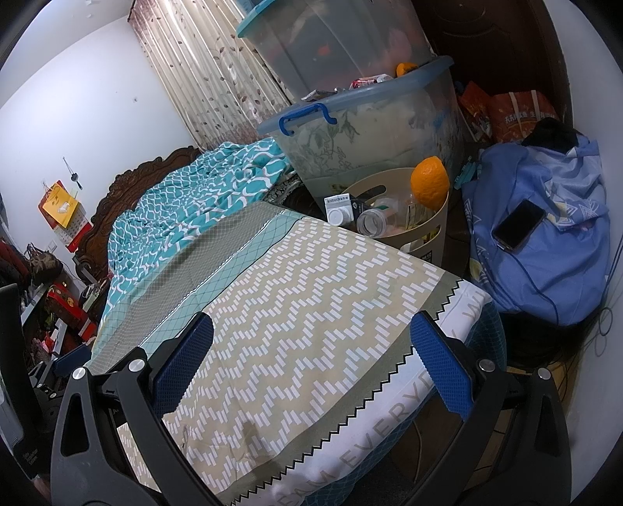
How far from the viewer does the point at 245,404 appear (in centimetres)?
20.4

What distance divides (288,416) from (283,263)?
228 millimetres

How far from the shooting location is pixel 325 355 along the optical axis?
0.22 m

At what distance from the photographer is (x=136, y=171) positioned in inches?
71.89

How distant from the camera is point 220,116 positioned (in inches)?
65.42

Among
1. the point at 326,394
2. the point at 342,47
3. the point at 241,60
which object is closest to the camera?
the point at 326,394

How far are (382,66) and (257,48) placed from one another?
0.34 meters

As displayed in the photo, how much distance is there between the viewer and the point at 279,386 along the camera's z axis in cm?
20.9

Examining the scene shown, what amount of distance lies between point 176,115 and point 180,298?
2.51 metres

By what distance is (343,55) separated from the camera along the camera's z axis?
1.255 feet

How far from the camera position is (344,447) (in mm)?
140

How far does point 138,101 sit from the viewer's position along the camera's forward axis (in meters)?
1.66

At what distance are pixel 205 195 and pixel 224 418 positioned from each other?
3.715ft

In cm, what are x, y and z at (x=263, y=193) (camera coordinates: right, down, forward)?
(-14.5, -16.7, 68.7)

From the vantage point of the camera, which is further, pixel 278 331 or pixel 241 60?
pixel 241 60

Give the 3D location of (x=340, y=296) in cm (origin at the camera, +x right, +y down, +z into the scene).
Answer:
(3.2, 5.1, 26.5)

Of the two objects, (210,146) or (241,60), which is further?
(210,146)

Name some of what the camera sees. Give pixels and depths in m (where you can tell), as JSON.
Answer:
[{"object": "beige round bin", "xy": [435, 228], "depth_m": 0.325}, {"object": "clear plastic bottle", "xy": [371, 224]}, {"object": "black phone", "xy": [520, 224]}, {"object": "white carton", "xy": [337, 208], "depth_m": 0.374}, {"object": "orange", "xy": [429, 182], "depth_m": 0.332}]
